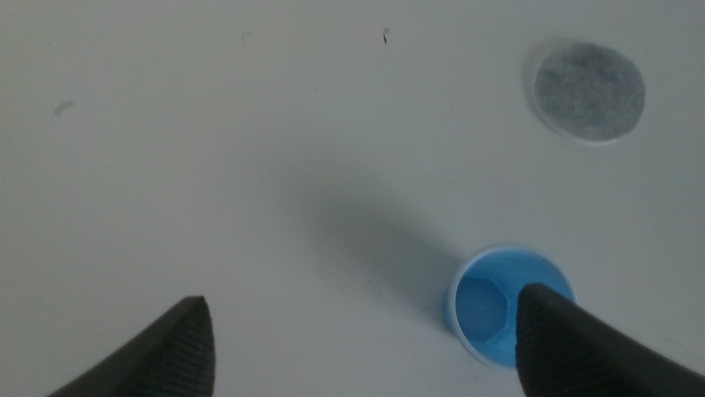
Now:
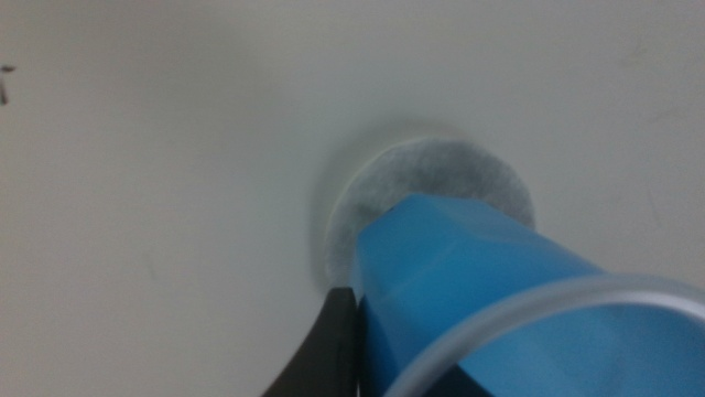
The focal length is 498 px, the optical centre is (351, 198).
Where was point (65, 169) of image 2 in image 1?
[399, 86]
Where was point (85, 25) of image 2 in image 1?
[404, 31]
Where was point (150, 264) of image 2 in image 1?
[439, 126]
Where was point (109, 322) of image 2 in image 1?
[422, 154]
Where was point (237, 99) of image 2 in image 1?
[467, 60]
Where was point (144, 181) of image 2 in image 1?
[433, 90]
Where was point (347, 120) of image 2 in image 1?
[521, 68]
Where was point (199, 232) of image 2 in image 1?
[460, 112]
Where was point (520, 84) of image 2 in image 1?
[609, 48]
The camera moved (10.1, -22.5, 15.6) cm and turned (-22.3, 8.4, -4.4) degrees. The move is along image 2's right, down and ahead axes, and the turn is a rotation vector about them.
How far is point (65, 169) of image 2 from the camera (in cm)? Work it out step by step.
Same point in image 1: (399, 86)
Lens distortion: small
With the camera's turn undone = (399, 86) rotated by (22.3, -8.4, 4.4) degrees = (345, -147)
Disparity in y = -147 - 169 = -316 px
Pixels from centre = -147 - 198 = -345 px
Depth = (focal length * move down - pixels from centre * move ahead) / disparity = (498 * (-22.5) - (-345) * 15.6) / (-316) = (-11205 - (-5382)) / (-316) = -5823 / (-316) = 18.4 cm
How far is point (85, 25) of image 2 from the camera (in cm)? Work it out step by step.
Same point in image 1: (404, 31)
Lens distortion: small
With the camera's turn undone = (404, 31) rotated by (22.3, -8.4, 4.4) degrees = (358, -227)
Disparity in x = 358 - 85 = 273 px
Pixels from centre = 358 - 351 = 7 px
Depth = (focal length * move right - pixels from centre * move ahead) / disparity = (498 * 10.1 - 7 * 15.6) / 273 = (5029.8 - 109.2) / 273 = 4920.6 / 273 = 18.0 cm
